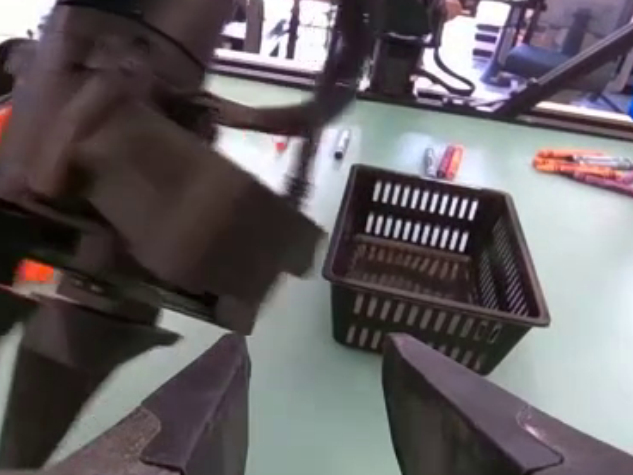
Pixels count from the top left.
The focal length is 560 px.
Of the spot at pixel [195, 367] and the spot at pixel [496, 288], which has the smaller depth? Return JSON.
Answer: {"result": "spot at pixel [195, 367]"}
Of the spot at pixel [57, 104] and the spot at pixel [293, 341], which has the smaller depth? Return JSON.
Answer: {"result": "spot at pixel [57, 104]"}
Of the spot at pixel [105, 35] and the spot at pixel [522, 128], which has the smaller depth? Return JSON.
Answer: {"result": "spot at pixel [105, 35]"}
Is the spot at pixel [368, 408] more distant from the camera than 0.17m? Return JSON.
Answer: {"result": true}
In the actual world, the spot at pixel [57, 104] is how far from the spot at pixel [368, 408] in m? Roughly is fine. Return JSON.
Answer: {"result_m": 0.23}
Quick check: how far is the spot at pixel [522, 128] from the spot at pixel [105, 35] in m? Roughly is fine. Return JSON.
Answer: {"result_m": 0.76}
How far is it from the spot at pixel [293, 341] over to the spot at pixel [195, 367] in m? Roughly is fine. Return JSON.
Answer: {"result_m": 0.27}
